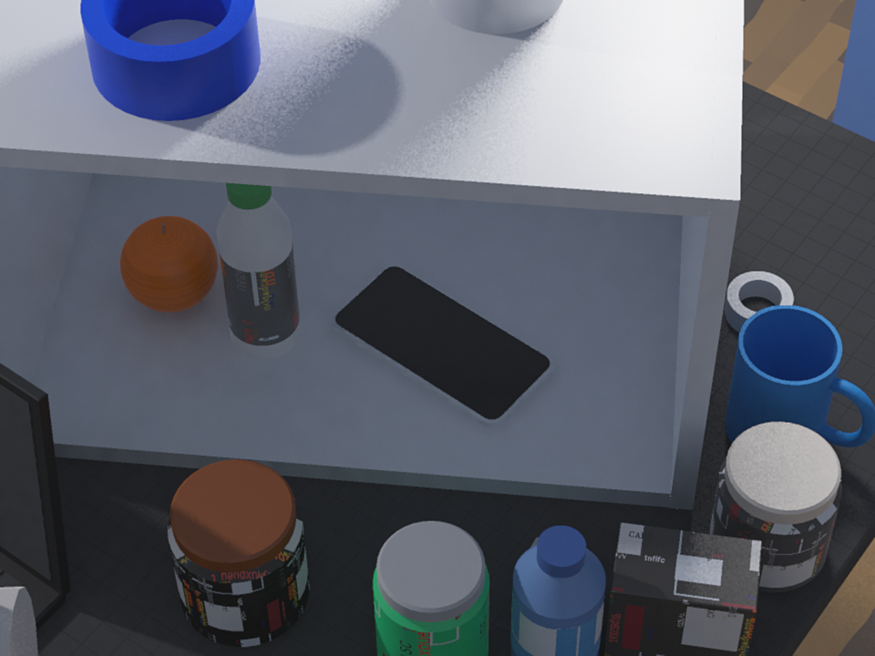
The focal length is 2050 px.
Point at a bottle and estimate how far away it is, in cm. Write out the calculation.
Pixel: (558, 597)
Endpoints: (512, 590), (604, 592)
Size in pixels = sqrt((604 - 512)^2 + (592 - 590)^2) = 92 px
Actual size ≈ 5.7 cm
Depth = focal length * actual size / size in pixels = 2050 * 5.7 / 92 = 127.0 cm
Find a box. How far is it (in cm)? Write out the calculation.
Pixel: (682, 593)
Endpoints: (611, 588), (757, 605)
Size in pixels = sqrt((757 - 611)^2 + (605 - 588)^2) = 147 px
Actual size ≈ 9.0 cm
Depth = focal length * actual size / size in pixels = 2050 * 9.0 / 147 = 125.5 cm
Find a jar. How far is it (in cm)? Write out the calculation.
Pixel: (431, 593)
Endpoints: (374, 588), (488, 588)
Size in pixels = 488 - 374 = 114 px
Actual size ≈ 7.1 cm
Depth = focal length * actual size / size in pixels = 2050 * 7.1 / 114 = 127.7 cm
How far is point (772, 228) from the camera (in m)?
1.580
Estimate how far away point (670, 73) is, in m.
1.242
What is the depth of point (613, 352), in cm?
148.3
